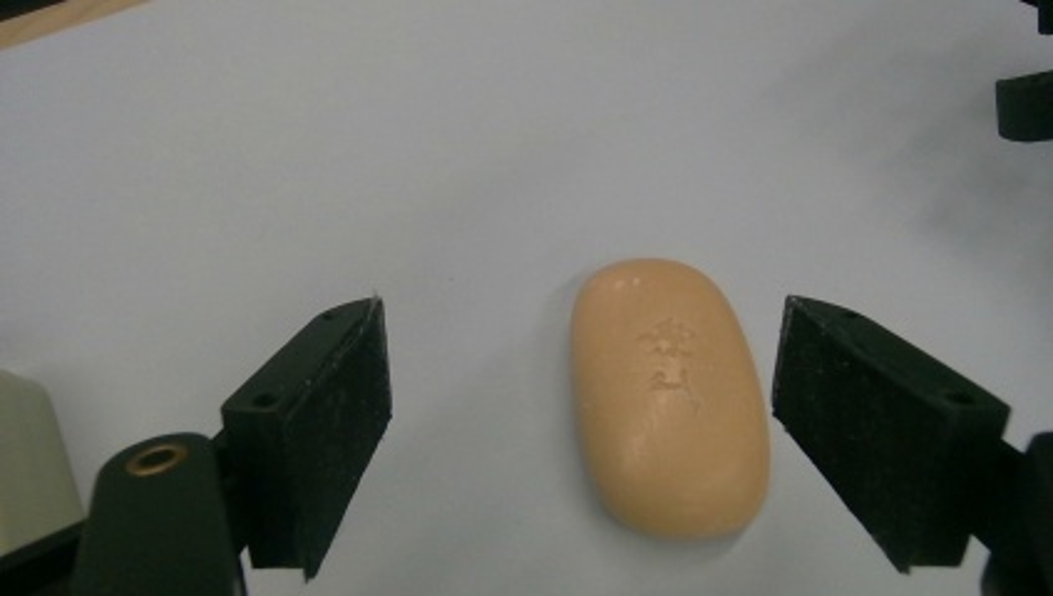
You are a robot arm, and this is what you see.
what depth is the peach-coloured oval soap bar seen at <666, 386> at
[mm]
Approximately 159 millimeters
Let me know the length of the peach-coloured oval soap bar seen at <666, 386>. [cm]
Approximately 9 centimeters
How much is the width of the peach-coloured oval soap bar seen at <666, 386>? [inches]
Approximately 2 inches
